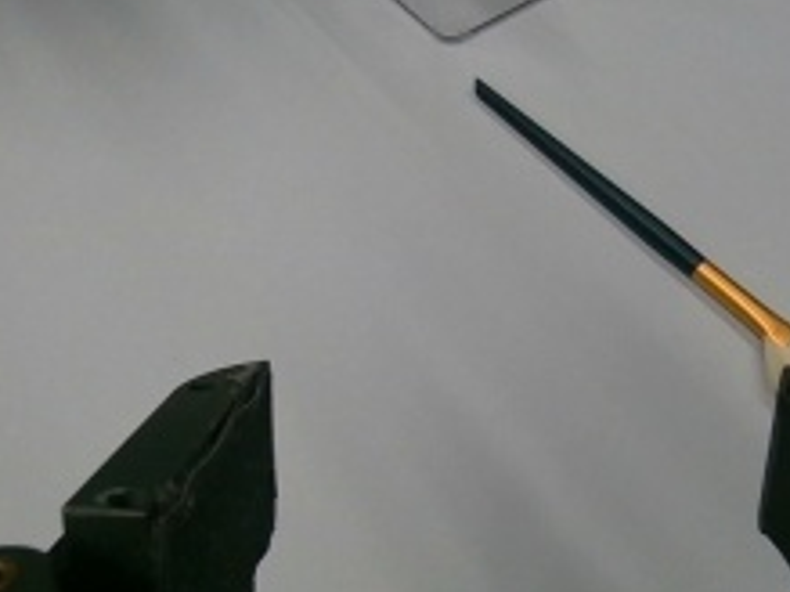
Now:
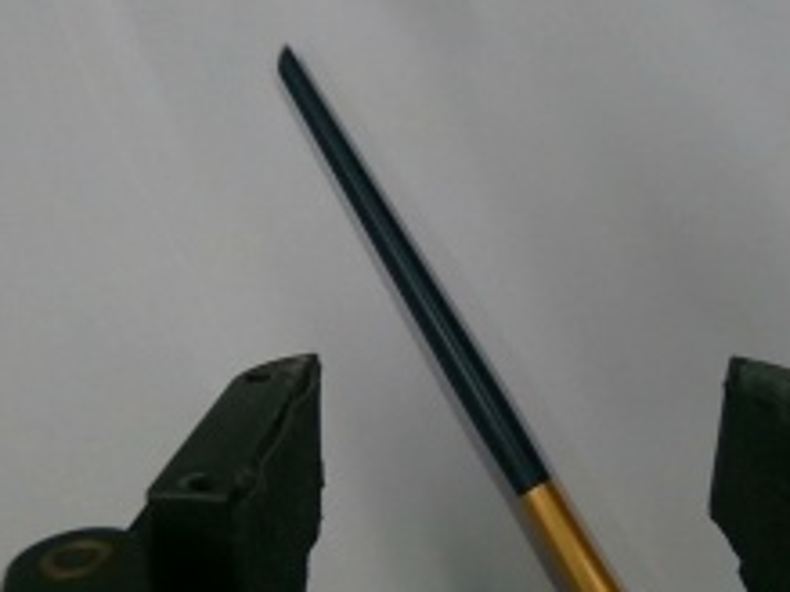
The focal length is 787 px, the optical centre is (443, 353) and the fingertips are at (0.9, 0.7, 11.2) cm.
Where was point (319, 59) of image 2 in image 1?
[500, 87]
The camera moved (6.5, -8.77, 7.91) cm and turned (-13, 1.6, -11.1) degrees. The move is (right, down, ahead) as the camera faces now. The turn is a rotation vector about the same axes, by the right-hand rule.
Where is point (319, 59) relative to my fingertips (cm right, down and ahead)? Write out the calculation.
Same point in image 1: (500, 87)
Lens distortion: small
With the camera's turn undone = (500, 87) rotated by (13, -1.6, 11.1) degrees = (557, -114)
Disparity in x = 557 - 319 = 238 px
Pixels from centre = 557 - 443 = 114 px
Depth = (focal length * move right - pixels from centre * move ahead) / disparity = (787 * 6.5 - 114 * 7.91) / 238 = (5115.5 - 901.74) / 238 = 4213.76 / 238 = 17.7 cm
Right of the camera = (x - centre x) * depth / focal length = (319 - 443) * 17.7 / 787 = -2.8 cm
Down from the camera = (y - centre y) * depth / focal length = (59 - 353) * 17.7 / 787 = -6.6 cm
From the fingertips = (right, down, depth) - fingertips = (-2.8, -6.6, 17.7) - (0.9, 0.7, 11.2) = (-3.7, -7.3, 6.5) cm
Between the fingers? no
